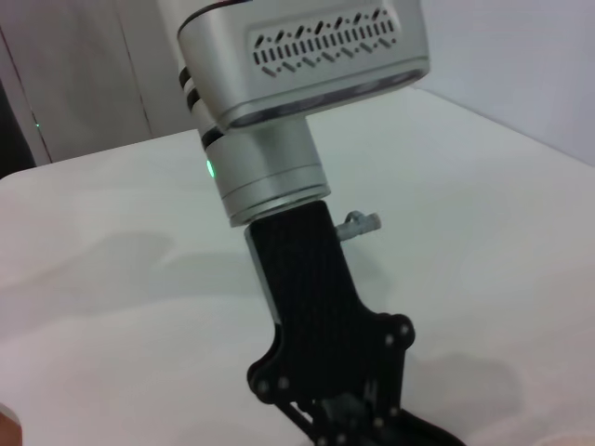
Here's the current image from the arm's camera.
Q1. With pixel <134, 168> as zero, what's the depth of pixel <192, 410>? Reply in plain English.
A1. Looks like -317 millimeters.

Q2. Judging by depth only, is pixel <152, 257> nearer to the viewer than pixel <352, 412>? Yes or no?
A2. No.

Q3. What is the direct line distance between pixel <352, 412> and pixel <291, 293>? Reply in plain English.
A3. Around 64 millimeters.

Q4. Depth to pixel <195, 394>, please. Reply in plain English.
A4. 381 millimeters or so.

